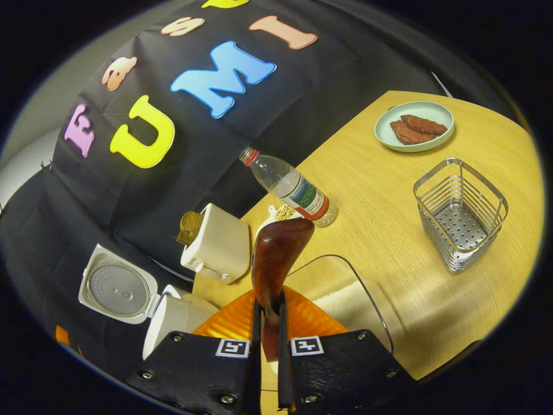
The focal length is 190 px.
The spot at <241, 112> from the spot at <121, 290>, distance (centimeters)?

78.2 cm

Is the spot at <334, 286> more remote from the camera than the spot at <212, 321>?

yes

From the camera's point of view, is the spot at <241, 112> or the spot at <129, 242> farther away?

the spot at <129, 242>

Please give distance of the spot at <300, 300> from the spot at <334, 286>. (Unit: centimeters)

18.8 cm

